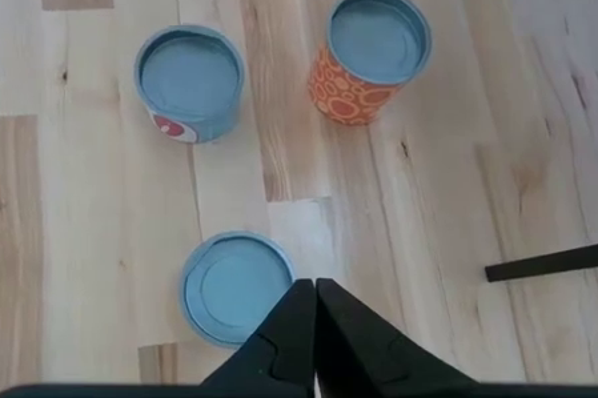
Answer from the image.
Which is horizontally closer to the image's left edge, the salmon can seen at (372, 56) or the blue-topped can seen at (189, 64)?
The blue-topped can
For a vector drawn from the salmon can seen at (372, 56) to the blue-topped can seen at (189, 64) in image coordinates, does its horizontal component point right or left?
Left
